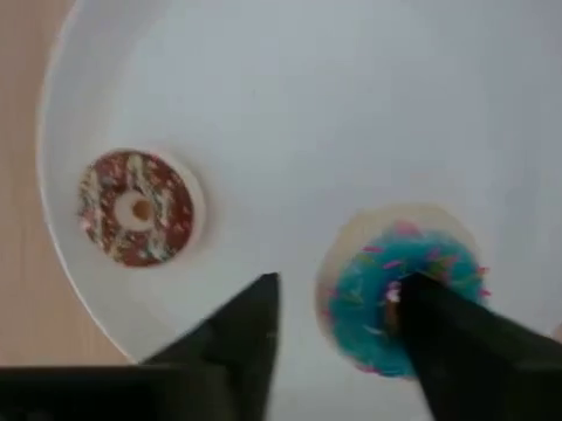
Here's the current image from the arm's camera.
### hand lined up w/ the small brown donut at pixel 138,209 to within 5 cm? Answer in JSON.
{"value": false}

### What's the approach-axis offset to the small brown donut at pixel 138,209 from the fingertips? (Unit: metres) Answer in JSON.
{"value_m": 0.037}

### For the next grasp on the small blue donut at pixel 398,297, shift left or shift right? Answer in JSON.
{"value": "right"}

